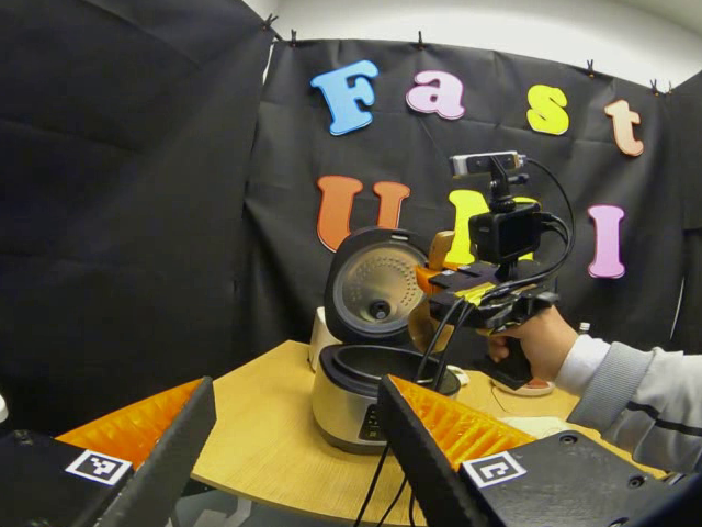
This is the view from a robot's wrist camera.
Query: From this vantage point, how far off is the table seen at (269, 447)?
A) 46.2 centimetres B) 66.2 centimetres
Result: A
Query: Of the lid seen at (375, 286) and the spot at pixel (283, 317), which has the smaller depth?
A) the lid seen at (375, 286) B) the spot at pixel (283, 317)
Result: A
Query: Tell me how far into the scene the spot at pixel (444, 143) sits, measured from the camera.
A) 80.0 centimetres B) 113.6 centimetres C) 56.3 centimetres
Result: B
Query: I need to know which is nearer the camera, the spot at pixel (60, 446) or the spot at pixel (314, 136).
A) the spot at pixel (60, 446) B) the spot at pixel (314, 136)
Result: A
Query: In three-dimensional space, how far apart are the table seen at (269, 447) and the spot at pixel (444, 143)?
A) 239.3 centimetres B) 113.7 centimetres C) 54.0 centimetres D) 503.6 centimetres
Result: B
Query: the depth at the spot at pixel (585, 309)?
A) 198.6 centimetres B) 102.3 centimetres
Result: B
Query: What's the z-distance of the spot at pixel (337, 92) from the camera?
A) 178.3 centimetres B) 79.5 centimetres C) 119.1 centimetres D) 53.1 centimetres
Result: C
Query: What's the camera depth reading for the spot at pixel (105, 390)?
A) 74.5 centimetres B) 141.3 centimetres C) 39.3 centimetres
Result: A
